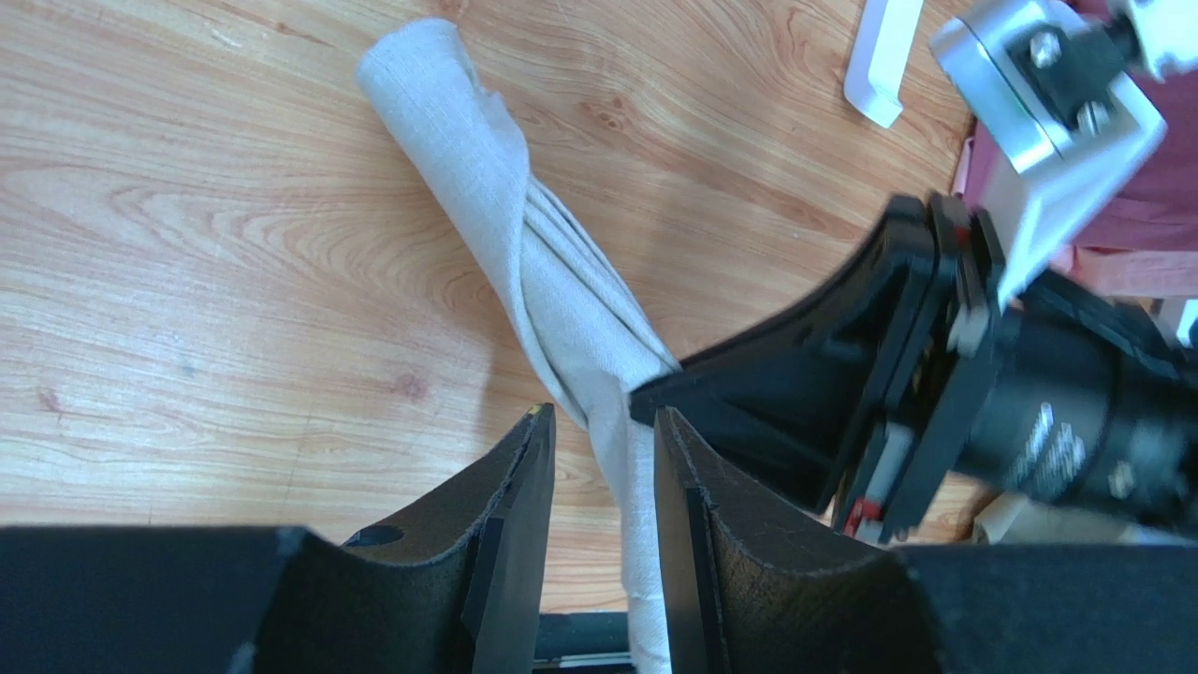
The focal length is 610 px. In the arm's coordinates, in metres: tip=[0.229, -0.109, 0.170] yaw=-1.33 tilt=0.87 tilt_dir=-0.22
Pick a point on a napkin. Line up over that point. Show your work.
Napkin: pixel (478, 183)
Going straight down, the gripper lands at: (446, 343)
Error right in the image ≈ -0.010 m (as if seen from straight overhead; perspective puts the point's pixel right of the landing spot)
Error up in the image ≈ 0.065 m
Image right, in the arm's axes = (cos(yaw), sin(yaw)) = (cos(-1.33), sin(-1.33)) = (0.238, -0.971)
Image up, in the arm's axes = (-sin(yaw), cos(yaw)) = (0.971, 0.238)
Move = error right · image right + error up · image up = -0.010 · (0.238, -0.971) + 0.065 · (0.971, 0.238) = (0.061, 0.025) m
Goal = tip + move = (0.229, -0.109) + (0.061, 0.025) = (0.290, -0.084) m
Distance to move = √(0.061² + 0.025²) = 0.066 m
Lined up already (within 0.02 m)? 0.066 ≥ 0.02, so no
